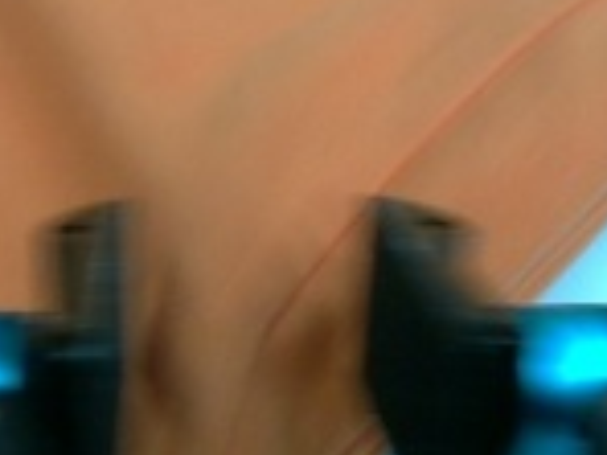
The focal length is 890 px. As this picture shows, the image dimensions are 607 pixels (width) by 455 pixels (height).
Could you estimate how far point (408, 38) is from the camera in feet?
0.492

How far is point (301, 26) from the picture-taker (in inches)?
5.94

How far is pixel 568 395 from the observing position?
0.272 feet

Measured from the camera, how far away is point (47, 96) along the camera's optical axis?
0.147m

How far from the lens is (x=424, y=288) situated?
0.093m

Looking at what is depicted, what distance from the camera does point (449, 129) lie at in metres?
0.140

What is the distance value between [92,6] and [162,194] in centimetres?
4.2

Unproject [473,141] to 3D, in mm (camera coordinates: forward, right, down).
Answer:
(139, 24, -12)

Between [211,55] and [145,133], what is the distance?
1.9cm

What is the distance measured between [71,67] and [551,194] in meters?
0.078

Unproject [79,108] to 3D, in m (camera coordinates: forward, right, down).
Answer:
(0.144, -0.036, -0.019)

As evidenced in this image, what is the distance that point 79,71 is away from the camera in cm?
14.7

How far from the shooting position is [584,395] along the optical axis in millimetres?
83

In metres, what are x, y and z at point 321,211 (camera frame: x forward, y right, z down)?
(0.131, 0.002, -0.002)

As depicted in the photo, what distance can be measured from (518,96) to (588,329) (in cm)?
6.3

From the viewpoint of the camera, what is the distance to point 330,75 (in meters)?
0.145
